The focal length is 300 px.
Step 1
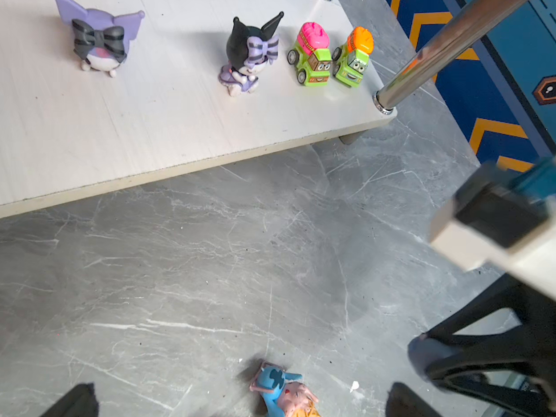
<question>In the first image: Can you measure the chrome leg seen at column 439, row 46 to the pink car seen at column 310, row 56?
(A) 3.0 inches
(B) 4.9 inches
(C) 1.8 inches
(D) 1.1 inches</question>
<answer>(B)</answer>
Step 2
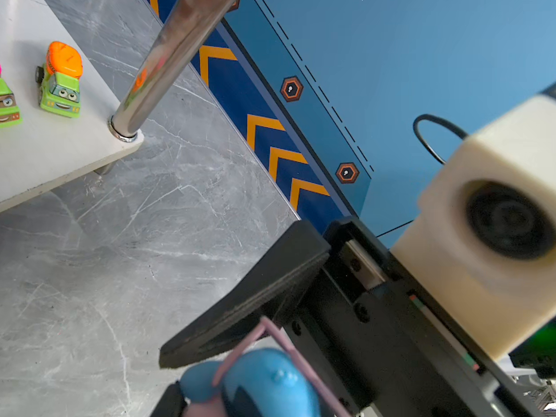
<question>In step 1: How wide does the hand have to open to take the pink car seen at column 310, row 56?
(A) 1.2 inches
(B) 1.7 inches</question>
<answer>(B)</answer>
